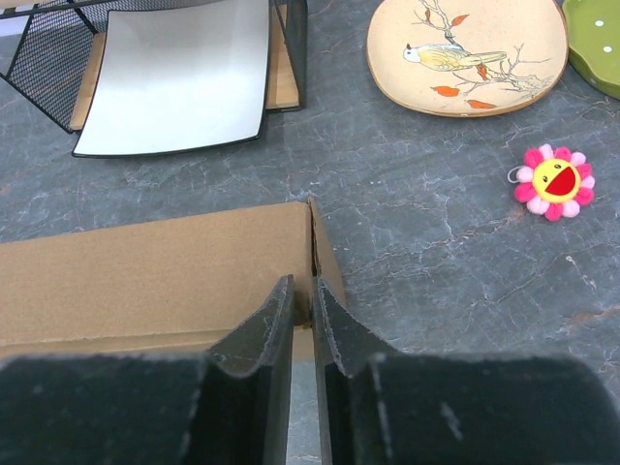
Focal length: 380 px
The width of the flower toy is 2.7 inches.
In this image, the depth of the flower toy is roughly 12.8 inches.
